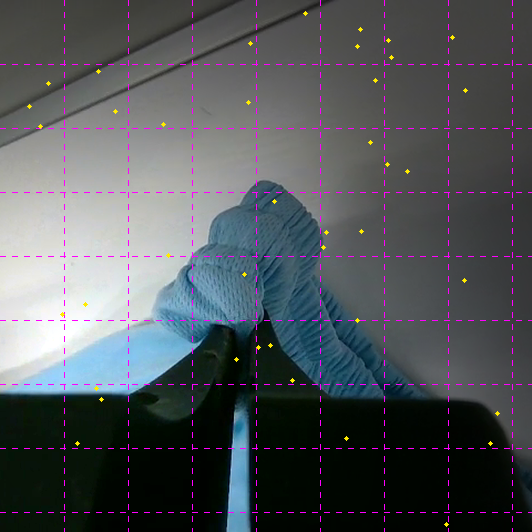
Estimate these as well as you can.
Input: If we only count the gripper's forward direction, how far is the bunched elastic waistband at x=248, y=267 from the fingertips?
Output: About 0.3 inches.
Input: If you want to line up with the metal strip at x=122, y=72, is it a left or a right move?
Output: Left.
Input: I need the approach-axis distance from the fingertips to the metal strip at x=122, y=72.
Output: About 8.1 inches.
